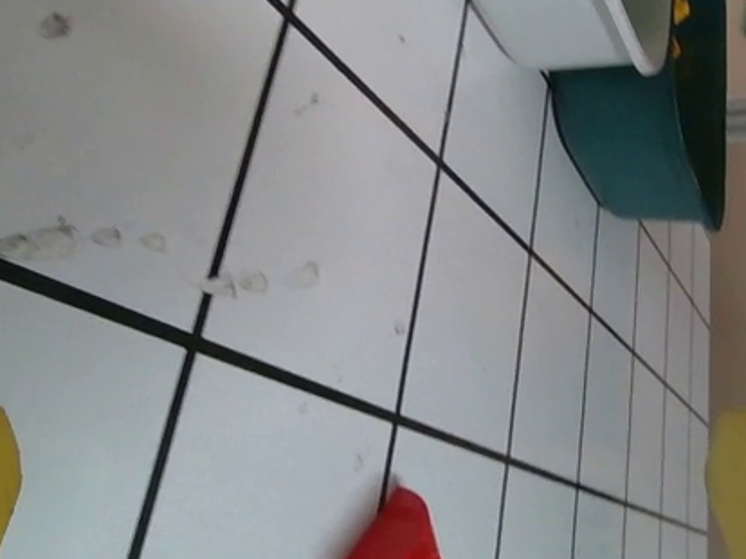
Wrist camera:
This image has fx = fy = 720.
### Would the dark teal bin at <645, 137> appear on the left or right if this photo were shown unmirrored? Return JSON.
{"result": "right"}

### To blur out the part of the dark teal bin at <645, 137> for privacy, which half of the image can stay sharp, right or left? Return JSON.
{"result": "left"}

